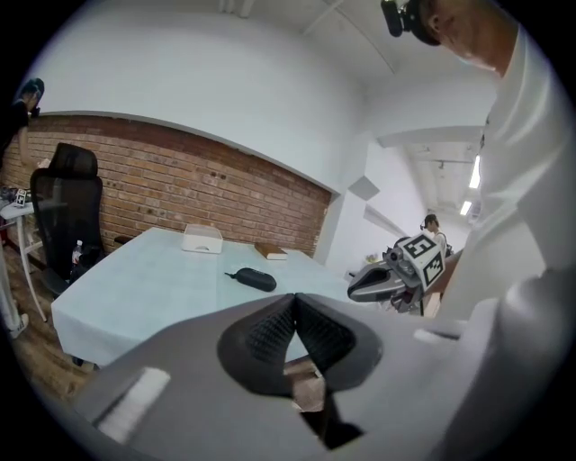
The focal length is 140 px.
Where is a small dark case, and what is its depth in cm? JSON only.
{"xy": [253, 278], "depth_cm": 48.4}
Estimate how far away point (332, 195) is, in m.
1.39
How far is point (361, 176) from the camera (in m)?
1.12
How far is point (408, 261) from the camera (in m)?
0.21
